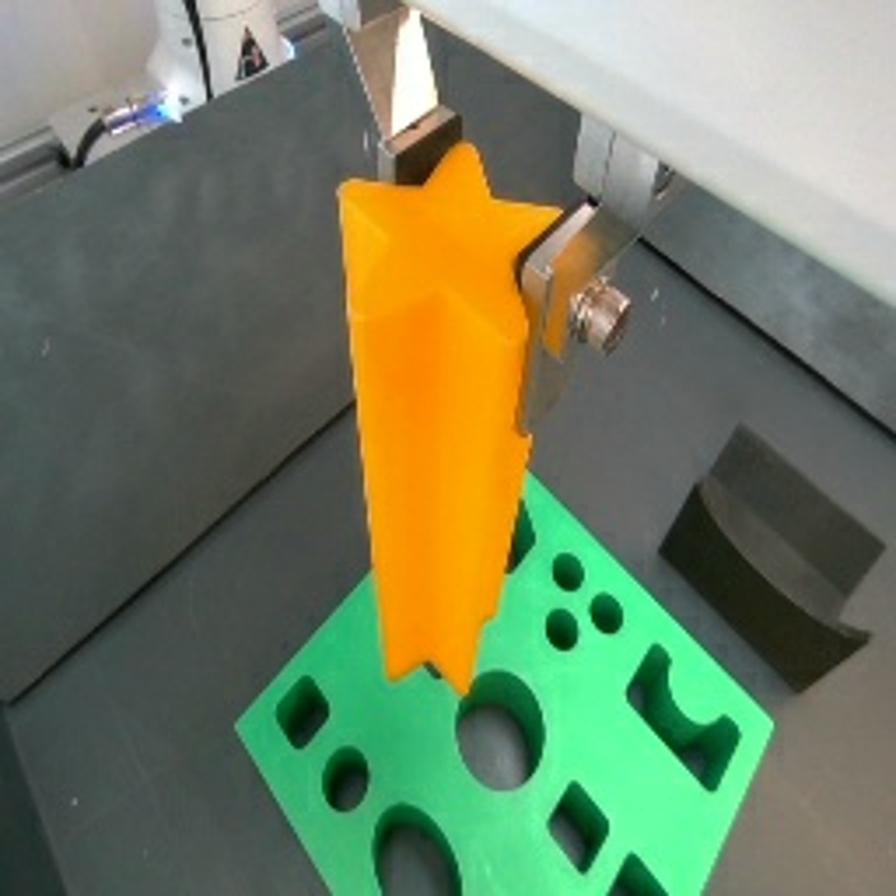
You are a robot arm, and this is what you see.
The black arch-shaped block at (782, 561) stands 63 mm high.
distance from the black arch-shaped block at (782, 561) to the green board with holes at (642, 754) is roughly 201 mm
